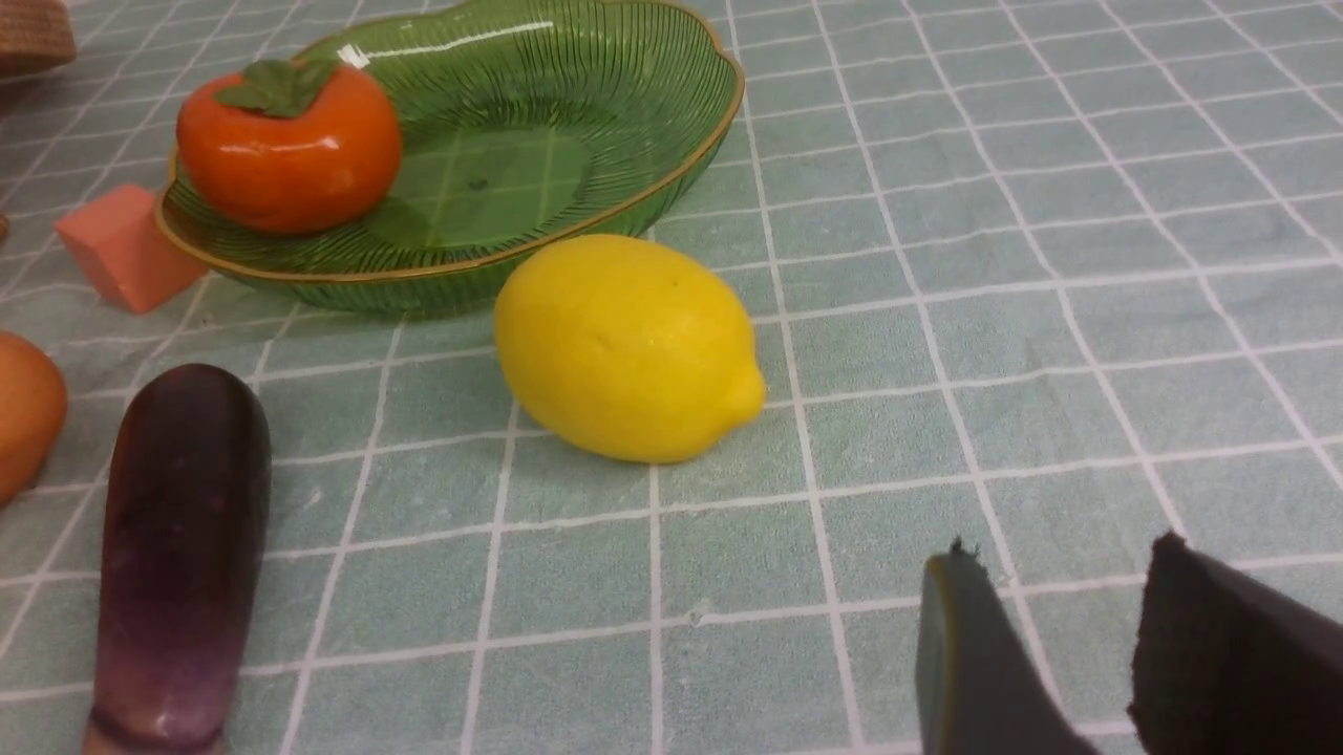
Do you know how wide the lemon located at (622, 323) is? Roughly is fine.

Approx. 8 cm

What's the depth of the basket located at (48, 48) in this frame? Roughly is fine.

Approx. 54 cm

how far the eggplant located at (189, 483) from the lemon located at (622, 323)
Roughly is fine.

Approx. 13 cm

